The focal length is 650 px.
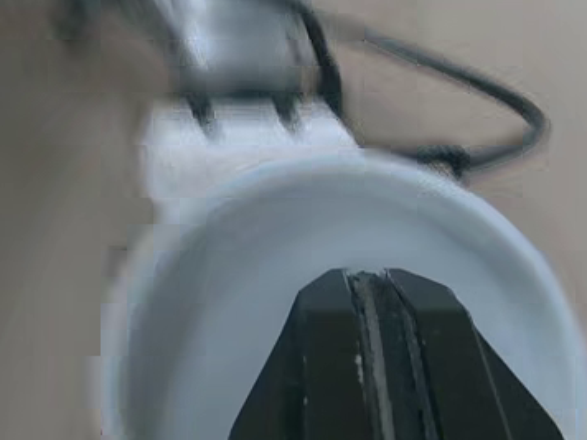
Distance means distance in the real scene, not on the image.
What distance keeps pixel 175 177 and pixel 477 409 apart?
0.084 metres

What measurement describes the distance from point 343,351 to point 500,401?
0.017 m

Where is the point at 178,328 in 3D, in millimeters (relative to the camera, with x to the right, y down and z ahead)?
(-16, 16, 94)

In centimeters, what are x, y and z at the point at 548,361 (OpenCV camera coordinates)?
(3.8, 2.1, 9.6)

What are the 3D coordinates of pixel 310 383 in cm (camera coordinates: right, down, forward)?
(0.2, 1.6, 6.4)

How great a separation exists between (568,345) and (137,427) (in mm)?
64

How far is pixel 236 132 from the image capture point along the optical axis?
0.152m

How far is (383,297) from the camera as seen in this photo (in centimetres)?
7.9

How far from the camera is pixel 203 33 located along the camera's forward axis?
0.690 feet

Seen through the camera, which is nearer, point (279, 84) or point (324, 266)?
point (324, 266)

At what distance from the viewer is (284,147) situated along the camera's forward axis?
14.7cm

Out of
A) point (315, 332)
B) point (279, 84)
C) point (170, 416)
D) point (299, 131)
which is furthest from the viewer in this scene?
point (279, 84)

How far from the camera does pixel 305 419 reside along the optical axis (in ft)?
0.202

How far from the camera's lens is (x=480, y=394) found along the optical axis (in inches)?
2.51

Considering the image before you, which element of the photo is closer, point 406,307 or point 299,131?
point 406,307

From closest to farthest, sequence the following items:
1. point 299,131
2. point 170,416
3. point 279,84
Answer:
1. point 170,416
2. point 299,131
3. point 279,84

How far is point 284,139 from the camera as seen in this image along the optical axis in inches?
5.99

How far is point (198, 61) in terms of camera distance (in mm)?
207

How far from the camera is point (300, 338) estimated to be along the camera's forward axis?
2.78 inches

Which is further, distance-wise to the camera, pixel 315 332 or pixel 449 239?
pixel 449 239

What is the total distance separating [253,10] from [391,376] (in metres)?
0.173

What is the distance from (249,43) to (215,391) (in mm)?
143
